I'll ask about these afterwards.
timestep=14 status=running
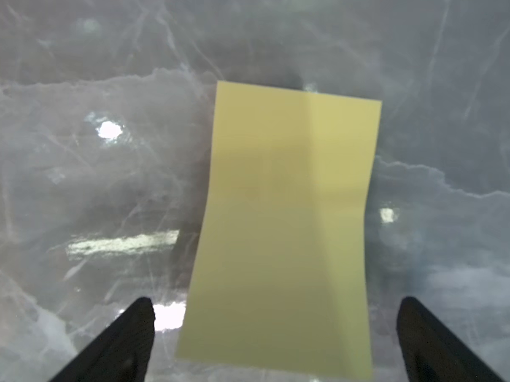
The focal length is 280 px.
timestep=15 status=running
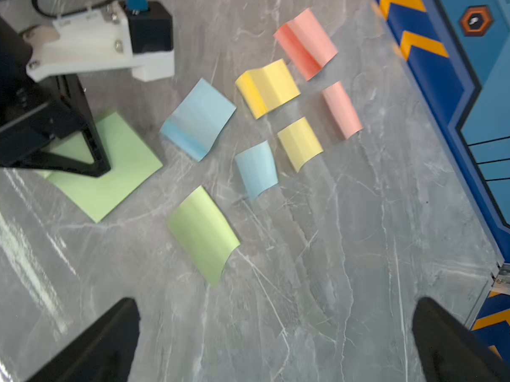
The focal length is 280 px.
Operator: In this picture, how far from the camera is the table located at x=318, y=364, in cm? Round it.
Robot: 34 centimetres
